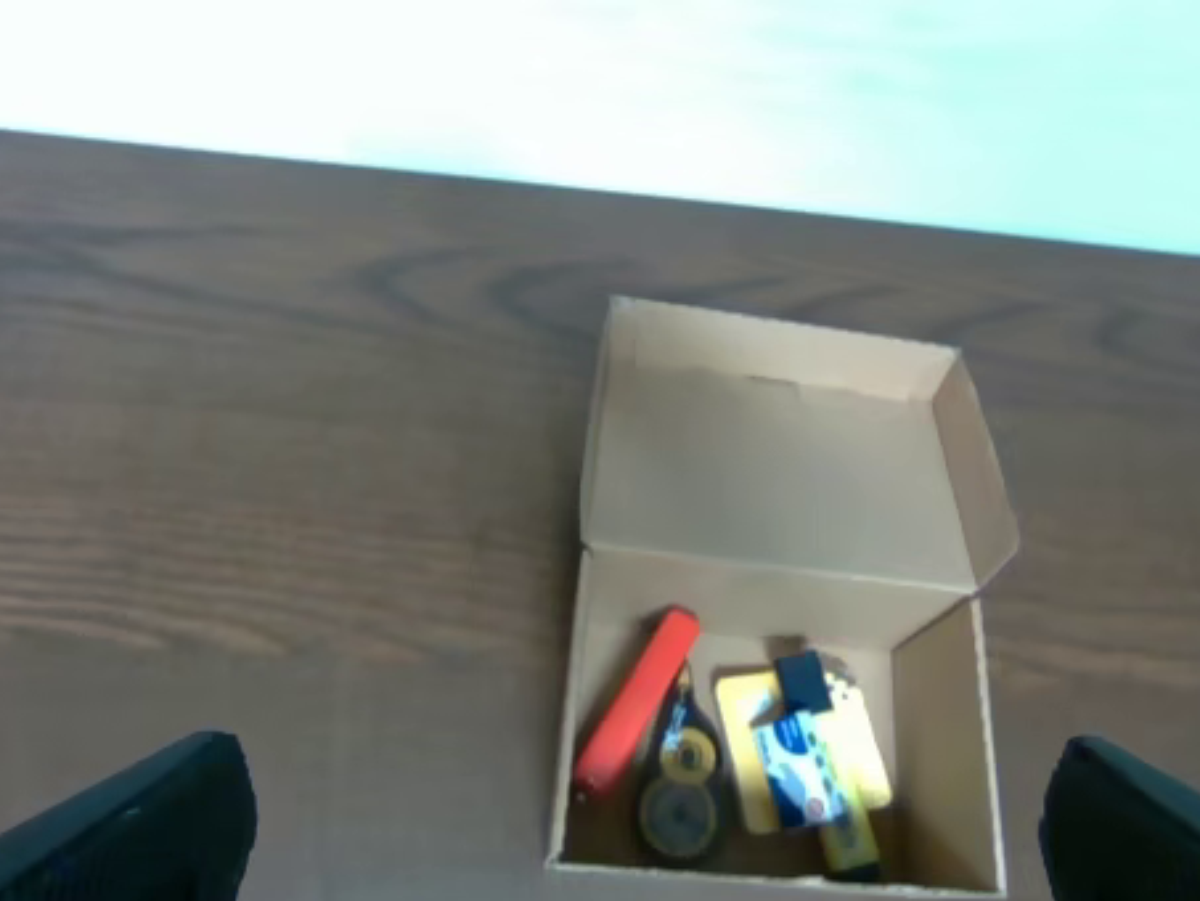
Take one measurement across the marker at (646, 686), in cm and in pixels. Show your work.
Actual size ≈ 10.3 cm
Edges: (584, 791), (690, 614)
Size in pixels = √((690 - 584)² + (791 - 614)²) = 206 px
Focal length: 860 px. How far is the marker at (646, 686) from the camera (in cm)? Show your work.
Distance from the camera = focal length × actual size / size in pixels = 860 × 10.3 / 206 = 43.0 cm
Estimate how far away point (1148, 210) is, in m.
0.650
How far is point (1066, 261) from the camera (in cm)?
66.6
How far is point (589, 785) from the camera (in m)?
0.416
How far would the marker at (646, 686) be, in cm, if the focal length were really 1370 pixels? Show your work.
Distance from the camera = focal length × actual size / size in pixels = 1370 × 10.3 / 206 = 68.5 cm
